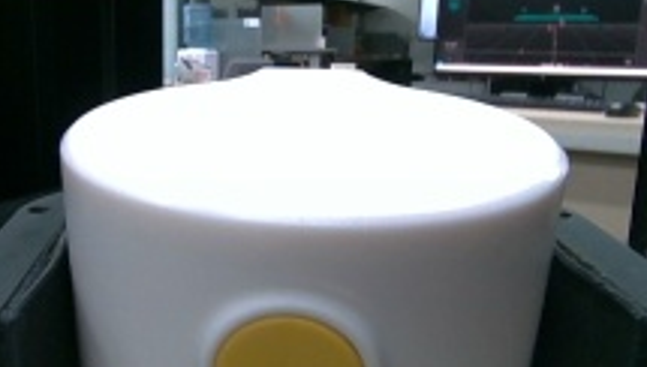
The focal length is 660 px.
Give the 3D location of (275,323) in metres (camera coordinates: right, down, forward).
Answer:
(-0.005, 0.013, 0.061)

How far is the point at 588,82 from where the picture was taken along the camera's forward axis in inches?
73.47

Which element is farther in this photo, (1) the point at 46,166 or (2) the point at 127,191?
(1) the point at 46,166

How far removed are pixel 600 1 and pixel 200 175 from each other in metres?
1.975

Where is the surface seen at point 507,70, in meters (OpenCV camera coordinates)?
(0.499, -0.313, 1.915)

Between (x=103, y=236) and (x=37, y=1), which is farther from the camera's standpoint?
(x=37, y=1)

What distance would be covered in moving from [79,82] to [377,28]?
4648 millimetres

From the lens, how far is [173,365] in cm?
6.5

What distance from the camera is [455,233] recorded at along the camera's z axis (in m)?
0.063

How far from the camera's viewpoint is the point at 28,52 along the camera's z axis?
4.567 feet

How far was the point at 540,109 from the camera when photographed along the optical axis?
1.747 metres

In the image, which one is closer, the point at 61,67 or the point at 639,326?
the point at 639,326

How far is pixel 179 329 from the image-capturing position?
0.208ft

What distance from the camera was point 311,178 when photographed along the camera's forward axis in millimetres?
63

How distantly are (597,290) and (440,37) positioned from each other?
1974 mm

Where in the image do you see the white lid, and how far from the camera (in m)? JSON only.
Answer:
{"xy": [314, 281], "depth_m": 0.060}

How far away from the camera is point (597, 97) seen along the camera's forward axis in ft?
5.878
